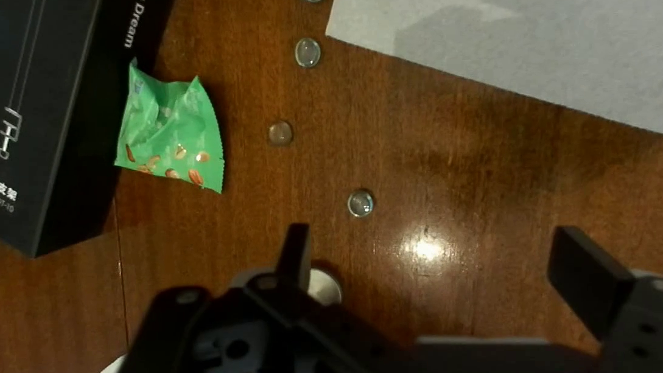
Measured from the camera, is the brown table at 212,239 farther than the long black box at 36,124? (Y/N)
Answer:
Y
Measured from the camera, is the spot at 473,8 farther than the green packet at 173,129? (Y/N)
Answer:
N
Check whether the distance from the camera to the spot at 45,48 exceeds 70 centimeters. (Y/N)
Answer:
N
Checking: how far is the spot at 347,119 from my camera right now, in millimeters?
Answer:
~312 millimeters
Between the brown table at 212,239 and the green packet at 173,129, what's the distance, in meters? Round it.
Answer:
~0.09 meters
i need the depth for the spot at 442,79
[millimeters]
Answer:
~289 millimeters
